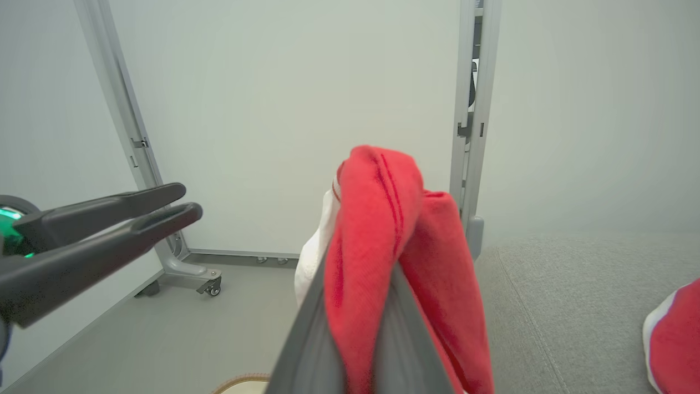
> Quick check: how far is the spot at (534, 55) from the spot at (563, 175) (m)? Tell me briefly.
The 3D distance between the spot at (534, 55) and the spot at (563, 175) comes to 0.308 metres.
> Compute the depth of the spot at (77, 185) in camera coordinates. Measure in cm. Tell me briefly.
The distance from the camera to the spot at (77, 185) is 65.8 centimetres.
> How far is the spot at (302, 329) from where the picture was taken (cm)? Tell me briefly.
The range from the camera to the spot at (302, 329) is 6.2 centimetres.
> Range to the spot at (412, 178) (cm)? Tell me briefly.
The distance between the lens and the spot at (412, 178) is 8.9 centimetres.
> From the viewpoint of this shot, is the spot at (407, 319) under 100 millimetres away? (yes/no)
Yes
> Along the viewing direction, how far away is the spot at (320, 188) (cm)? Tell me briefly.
From the lens, the spot at (320, 188) is about 83.1 centimetres away.
